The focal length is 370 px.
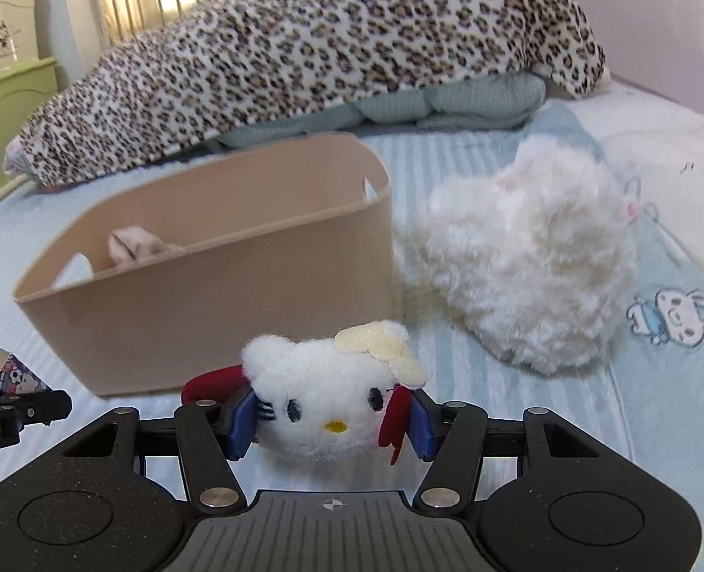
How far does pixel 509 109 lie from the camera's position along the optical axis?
63.8 centimetres

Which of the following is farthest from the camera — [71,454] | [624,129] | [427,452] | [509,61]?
[509,61]

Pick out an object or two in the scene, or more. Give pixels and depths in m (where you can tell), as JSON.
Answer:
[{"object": "small white cat plush", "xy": [329, 396], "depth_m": 0.114}, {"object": "carton", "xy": [12, 373]}, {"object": "fluffy white plush", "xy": [530, 270], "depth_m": 0.212}, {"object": "bin", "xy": [213, 310], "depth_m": 0.210}, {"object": "leopard-print blanket", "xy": [314, 54], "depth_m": 0.588}]

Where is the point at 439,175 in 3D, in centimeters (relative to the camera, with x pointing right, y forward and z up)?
(12.4, 50.5, 15.6)

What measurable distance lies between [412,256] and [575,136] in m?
0.414

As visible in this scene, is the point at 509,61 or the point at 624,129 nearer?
the point at 624,129

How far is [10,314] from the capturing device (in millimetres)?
367

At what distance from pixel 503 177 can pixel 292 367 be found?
0.852 feet

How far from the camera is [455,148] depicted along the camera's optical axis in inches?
23.37

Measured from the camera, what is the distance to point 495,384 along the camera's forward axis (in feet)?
0.776

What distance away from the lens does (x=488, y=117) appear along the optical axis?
2.177 ft

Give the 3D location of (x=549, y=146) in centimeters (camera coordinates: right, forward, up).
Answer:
(16.6, 26.8, 11.8)

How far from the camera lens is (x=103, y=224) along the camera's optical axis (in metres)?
0.335

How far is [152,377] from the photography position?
9.45 inches

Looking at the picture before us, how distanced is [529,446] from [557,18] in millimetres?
778

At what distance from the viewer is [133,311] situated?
0.198 metres

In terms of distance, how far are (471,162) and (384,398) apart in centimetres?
51.3

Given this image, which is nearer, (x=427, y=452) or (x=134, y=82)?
(x=427, y=452)
